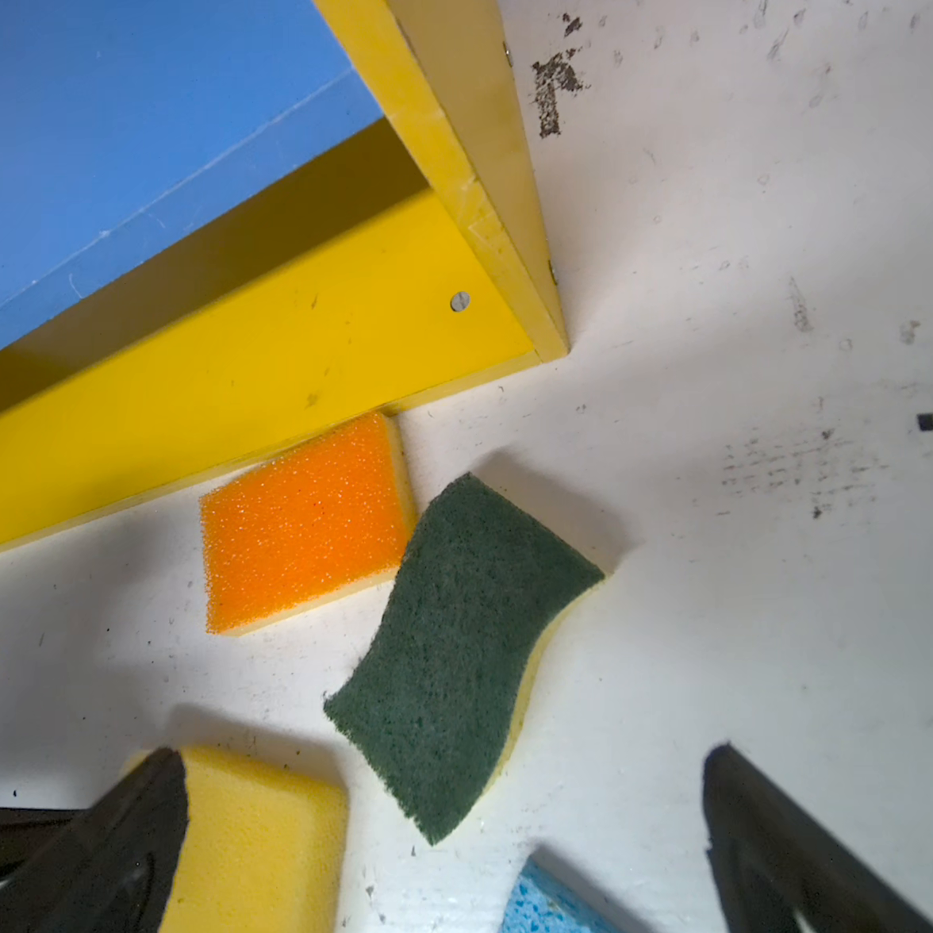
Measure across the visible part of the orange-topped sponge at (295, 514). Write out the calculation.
Physical span ≈ 7.1 cm
Edges: (275, 460), (328, 600)
Apparent span = √((328 − 275)² + (600 − 460)²) = 150 px
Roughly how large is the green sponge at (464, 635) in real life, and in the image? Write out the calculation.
Physical span ≈ 11.0 cm
Edges: (385, 784), (529, 516)
Apparent span = √((529 − 385)² + (784 − 516)²) = 304 px
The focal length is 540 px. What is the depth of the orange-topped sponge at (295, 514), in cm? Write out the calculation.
Depth = focal length × physical span ÷ apparent span = 540 × 7.1 ÷ 150 = 25.6 cm
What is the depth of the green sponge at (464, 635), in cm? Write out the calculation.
Depth = focal length × physical span ÷ apparent span = 540 × 11.0 ÷ 304 = 19.5 cm
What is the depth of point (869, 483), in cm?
17.6
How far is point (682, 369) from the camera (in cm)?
21.0
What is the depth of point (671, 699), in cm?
18.6
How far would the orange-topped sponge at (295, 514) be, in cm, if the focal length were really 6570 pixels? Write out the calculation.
Depth = focal length × physical span ÷ apparent span = 6570 × 7.1 ÷ 150 = 311.0 cm
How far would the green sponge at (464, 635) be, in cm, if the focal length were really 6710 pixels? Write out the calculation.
Depth = focal length × physical span ÷ apparent span = 6710 × 11.0 ÷ 304 = 242.8 cm
